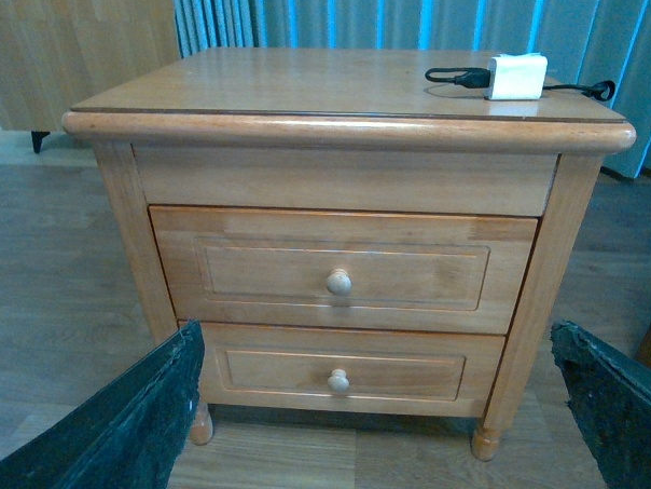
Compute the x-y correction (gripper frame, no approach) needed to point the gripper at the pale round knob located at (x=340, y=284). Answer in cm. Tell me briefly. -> You'd move 0.6cm to the left and 18.4cm down.
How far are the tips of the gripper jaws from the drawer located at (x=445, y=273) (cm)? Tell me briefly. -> It measures 34.8cm.
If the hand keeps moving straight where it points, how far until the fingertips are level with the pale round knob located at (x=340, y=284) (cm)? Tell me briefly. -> Around 26.7cm to go.
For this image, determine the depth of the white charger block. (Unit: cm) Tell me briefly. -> It's roughly 38.8cm from the lens.
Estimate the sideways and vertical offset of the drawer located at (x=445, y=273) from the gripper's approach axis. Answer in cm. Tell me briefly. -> Move 10.0cm to the right and 18.0cm down.
